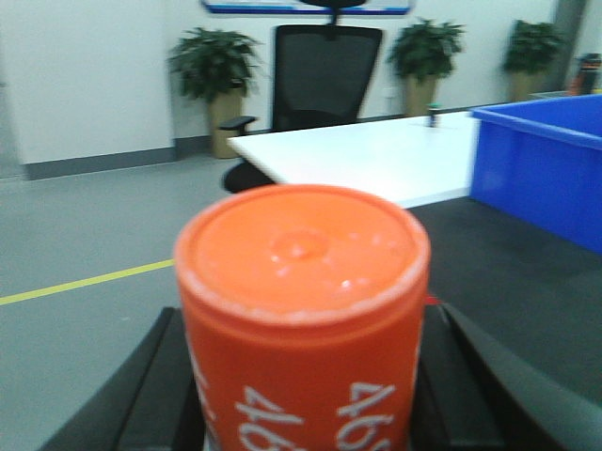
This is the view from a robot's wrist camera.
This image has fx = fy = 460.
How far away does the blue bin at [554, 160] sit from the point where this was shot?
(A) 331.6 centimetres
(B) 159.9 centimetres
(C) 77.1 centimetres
C
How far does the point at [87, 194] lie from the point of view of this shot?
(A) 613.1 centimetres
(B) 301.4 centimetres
B
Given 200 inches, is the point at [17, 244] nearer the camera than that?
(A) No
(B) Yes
B
